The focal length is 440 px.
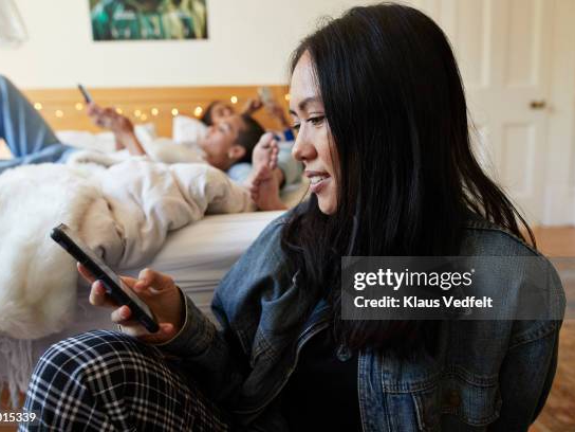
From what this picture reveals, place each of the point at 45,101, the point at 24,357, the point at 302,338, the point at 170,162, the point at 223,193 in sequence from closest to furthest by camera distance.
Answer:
the point at 302,338, the point at 24,357, the point at 223,193, the point at 170,162, the point at 45,101

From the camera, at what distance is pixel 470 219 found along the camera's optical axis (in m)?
0.57

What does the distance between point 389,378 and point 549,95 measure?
9.33 ft

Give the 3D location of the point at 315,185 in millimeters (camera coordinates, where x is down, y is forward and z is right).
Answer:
(-39, 567, 36)

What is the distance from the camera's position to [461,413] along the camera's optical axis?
0.55 metres

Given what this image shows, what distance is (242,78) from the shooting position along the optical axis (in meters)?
2.65

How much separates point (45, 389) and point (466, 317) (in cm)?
48

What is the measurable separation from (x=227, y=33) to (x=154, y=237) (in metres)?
2.15

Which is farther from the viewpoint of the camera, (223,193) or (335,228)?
(223,193)

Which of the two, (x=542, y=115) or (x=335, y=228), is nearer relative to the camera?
(x=335, y=228)

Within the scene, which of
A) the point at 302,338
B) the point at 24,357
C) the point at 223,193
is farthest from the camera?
the point at 223,193

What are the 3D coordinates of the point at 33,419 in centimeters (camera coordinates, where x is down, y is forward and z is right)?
(21, 44, -26)

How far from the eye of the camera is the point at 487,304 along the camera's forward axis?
54 cm

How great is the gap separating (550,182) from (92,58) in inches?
115

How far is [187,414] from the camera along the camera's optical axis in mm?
510

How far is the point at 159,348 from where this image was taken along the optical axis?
57 centimetres

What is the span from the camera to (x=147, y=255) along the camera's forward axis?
2.56 ft

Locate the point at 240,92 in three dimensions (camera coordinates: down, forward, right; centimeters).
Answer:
(-73, 260, -28)

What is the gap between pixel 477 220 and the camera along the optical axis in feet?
1.86

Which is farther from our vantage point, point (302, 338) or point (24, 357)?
point (24, 357)

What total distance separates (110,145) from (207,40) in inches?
39.8

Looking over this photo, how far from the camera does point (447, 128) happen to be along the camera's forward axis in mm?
524

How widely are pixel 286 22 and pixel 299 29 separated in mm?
84
